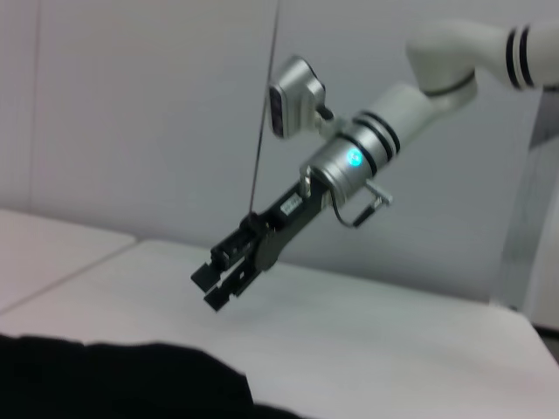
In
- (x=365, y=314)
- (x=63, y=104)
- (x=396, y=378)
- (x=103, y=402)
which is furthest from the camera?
(x=63, y=104)

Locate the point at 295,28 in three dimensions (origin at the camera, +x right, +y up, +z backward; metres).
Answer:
(0.032, 0.272, -0.787)

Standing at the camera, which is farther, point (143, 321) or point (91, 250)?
point (91, 250)

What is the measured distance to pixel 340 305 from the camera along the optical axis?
2.277ft

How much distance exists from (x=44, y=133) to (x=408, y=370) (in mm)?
679

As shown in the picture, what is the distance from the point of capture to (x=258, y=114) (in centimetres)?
82.1

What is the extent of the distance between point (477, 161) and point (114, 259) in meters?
0.543

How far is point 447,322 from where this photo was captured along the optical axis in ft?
2.259

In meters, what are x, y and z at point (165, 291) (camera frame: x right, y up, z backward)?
(-0.134, -0.098, -0.664)

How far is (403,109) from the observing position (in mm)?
535

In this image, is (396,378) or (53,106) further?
(53,106)

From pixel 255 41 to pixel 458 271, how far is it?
0.466 m

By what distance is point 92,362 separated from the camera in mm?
453

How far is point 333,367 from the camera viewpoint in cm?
52.8

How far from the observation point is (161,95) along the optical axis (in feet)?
2.748

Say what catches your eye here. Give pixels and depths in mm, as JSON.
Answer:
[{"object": "table", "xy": [368, 340], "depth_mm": 599}]

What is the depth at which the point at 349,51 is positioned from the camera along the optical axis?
78.3 centimetres

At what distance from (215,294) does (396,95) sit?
272 millimetres
